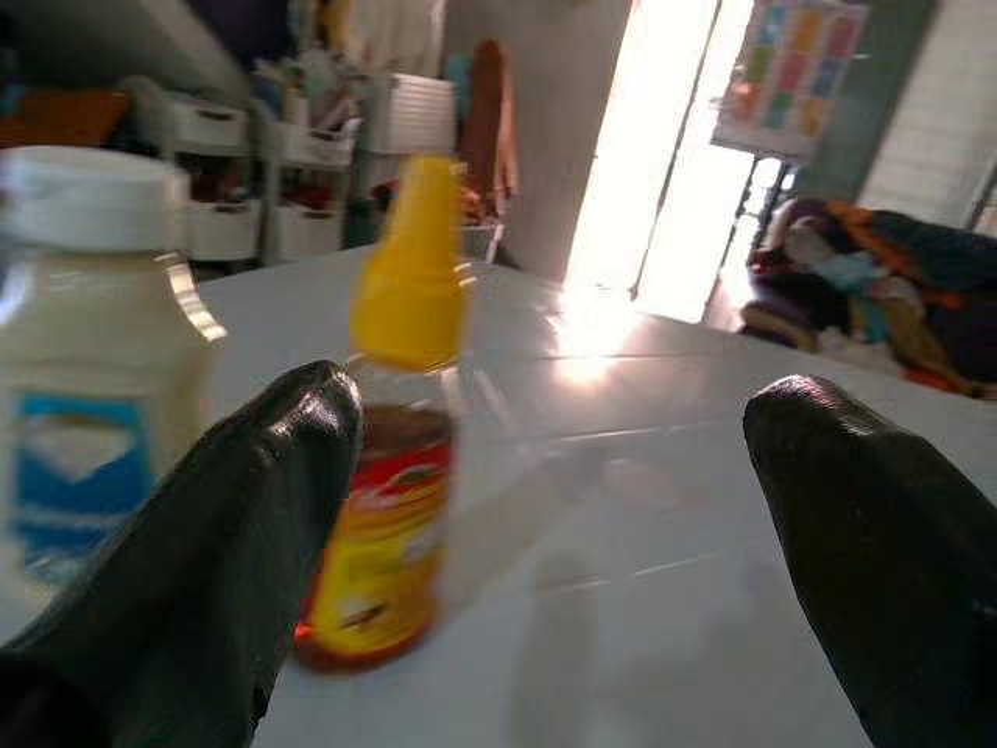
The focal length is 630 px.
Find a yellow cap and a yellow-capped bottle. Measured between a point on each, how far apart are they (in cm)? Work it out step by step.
Yellow cap: pixel (407, 320), depth ~ 17.1 cm
Yellow-capped bottle: pixel (371, 606), depth ~ 19.6 cm
Offset across the image ~ 8.9 cm
Depth offset = 19.6 - 17.1 = 2.5 cm
Total distance = sqrt(offset across the image**2 + depth offset**2) = sqrt(8.9**2 + 2.5**2) = 9.2 cm
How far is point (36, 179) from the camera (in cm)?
14.5
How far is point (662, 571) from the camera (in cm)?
28.5
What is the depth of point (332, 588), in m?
0.191
